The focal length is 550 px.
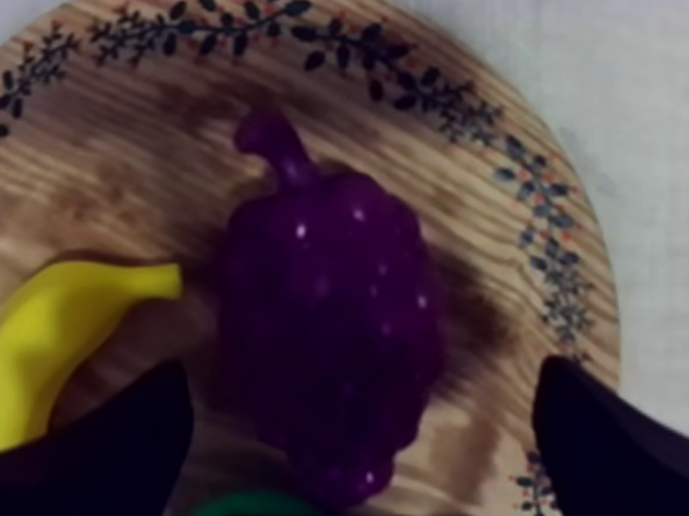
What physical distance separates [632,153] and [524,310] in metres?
0.077

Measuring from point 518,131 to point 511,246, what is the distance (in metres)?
0.039

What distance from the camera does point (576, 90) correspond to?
183mm

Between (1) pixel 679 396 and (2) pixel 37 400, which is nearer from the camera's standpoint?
(2) pixel 37 400

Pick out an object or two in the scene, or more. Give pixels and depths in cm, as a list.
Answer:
- round wooden board (110, 177): 17.5 cm
- banana (52, 344): 15.7 cm

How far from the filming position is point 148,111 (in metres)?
0.170

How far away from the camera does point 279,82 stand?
6.69 inches

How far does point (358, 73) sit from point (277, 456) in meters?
0.137

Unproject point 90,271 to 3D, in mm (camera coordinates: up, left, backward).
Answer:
(-4, 83, -164)

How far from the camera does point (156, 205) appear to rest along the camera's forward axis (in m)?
0.178

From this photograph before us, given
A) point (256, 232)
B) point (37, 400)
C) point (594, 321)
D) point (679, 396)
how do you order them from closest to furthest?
point (256, 232) → point (37, 400) → point (594, 321) → point (679, 396)

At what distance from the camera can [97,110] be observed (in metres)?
0.168

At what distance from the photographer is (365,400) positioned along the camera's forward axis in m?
0.143

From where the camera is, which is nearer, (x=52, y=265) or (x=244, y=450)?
(x=52, y=265)

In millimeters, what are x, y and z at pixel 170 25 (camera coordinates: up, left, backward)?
(77, 59, -163)

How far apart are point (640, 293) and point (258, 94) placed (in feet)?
0.535

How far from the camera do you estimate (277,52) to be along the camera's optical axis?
168 mm

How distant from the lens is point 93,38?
6.39 inches
